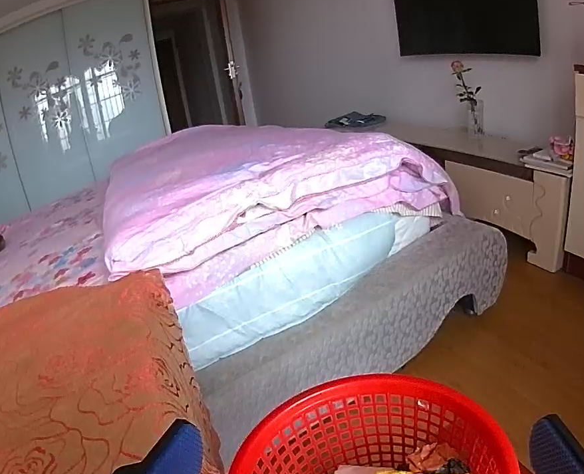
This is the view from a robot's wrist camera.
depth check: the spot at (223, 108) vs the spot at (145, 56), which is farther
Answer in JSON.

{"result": "spot at (223, 108)"}

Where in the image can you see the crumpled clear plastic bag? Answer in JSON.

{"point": null}

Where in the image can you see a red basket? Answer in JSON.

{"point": [304, 438]}

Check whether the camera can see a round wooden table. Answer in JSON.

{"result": false}

